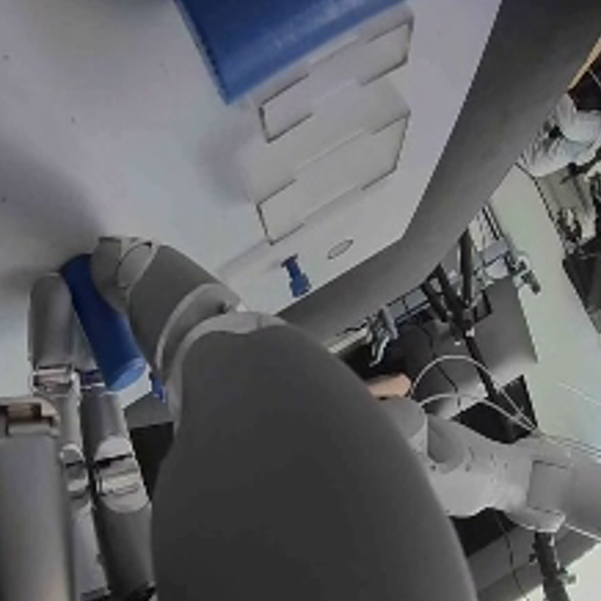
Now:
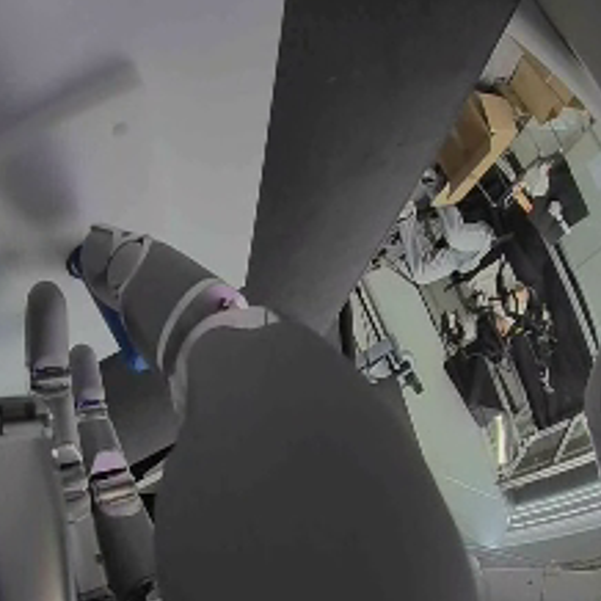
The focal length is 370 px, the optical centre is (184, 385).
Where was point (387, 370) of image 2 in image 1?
[504, 270]
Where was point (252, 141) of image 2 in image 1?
[424, 177]
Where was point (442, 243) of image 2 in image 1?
[556, 132]
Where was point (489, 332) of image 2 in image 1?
out of view
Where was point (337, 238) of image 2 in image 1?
[464, 197]
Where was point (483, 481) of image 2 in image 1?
[599, 391]
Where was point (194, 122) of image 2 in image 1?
[401, 180]
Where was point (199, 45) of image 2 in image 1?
[412, 154]
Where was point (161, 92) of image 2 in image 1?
[392, 175]
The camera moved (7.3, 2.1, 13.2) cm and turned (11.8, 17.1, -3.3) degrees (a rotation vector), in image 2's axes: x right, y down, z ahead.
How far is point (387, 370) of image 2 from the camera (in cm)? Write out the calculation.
Match in image 1: (504, 270)
Lens distortion: too large to triangulate
Depth ≈ 152.0 cm
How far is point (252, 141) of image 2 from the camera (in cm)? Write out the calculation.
Match in image 1: (424, 177)
Lens distortion: too large to triangulate
Depth ≈ 13.7 cm
